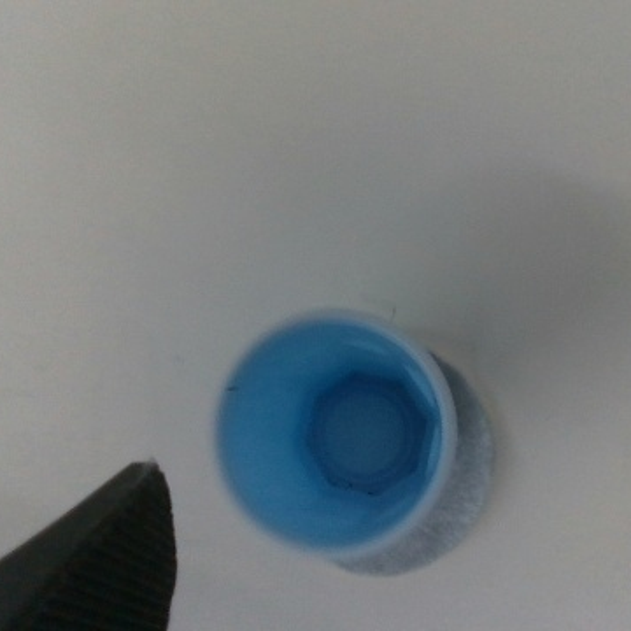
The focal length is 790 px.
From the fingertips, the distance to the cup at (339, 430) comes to 18 centimeters.
